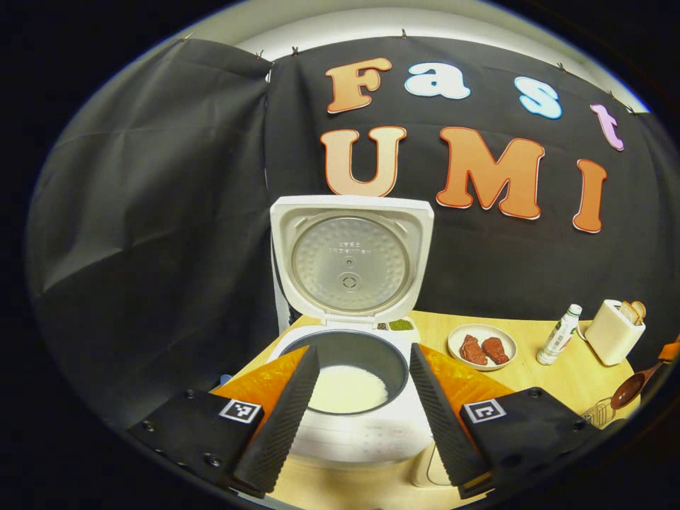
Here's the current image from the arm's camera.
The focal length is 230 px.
What is the depth value of point x=347, y=323?
[A] 26 centimeters [B] 43 centimeters
B

Say how far point x=347, y=323 is from point x=188, y=262.
[A] 30 centimeters [B] 59 centimeters
B

Okay, point x=358, y=233 versus point x=188, y=262: which one's closer to the camera?
[A] point x=358, y=233 [B] point x=188, y=262
A

What's the camera depth reading for point x=426, y=151?
[A] 65 centimeters [B] 120 centimeters
A

